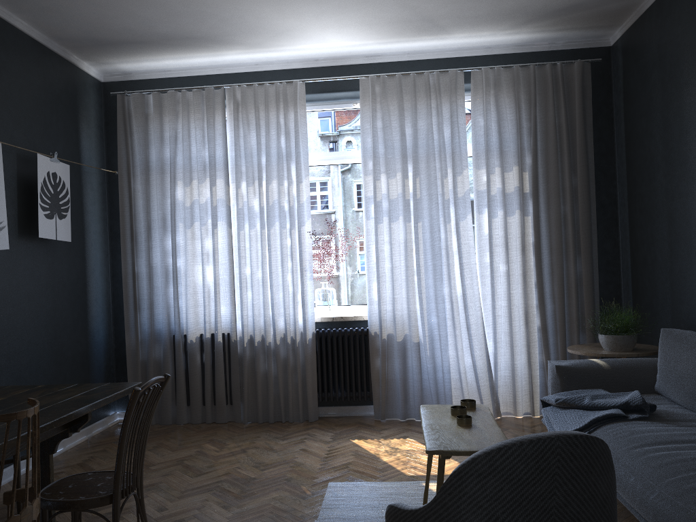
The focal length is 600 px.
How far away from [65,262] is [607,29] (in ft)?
14.8

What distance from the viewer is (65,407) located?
2.34m

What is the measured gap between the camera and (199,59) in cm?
494

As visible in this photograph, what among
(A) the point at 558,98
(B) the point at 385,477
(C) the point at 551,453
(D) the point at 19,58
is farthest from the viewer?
(A) the point at 558,98

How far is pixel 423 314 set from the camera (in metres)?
4.79

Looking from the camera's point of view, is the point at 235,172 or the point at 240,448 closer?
the point at 240,448

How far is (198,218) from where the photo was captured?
5033 millimetres

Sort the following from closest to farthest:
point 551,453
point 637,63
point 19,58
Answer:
point 551,453 → point 19,58 → point 637,63

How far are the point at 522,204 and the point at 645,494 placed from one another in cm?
288

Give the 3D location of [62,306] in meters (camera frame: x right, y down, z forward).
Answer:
(-2.12, 0.26, 4.47)

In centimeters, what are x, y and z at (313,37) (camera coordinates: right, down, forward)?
(-26, -177, 459)

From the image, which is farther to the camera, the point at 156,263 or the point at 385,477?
the point at 156,263

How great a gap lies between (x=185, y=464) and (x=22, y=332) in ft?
4.56

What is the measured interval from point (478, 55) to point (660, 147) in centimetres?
166

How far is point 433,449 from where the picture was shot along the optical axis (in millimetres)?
2185

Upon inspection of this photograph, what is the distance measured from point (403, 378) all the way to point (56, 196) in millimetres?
2910

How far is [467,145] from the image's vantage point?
17.0 ft

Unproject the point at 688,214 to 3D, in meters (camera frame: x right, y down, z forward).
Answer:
(2.12, -0.35, 3.75)

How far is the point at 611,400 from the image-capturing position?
3.11 meters

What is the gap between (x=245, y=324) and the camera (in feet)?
16.1

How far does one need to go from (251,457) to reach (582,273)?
2.87 metres

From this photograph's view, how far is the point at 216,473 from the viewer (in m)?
3.71

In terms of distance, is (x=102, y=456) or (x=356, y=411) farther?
(x=356, y=411)
